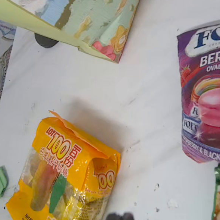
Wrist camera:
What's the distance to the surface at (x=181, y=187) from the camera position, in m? 0.27 metres
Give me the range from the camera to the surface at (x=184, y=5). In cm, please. 30 centimetres
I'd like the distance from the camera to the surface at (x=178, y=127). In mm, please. 286 millimetres
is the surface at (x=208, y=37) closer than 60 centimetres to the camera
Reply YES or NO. YES
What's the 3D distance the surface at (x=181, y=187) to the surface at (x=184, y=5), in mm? 204 millimetres
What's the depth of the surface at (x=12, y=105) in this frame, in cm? 60 centimetres
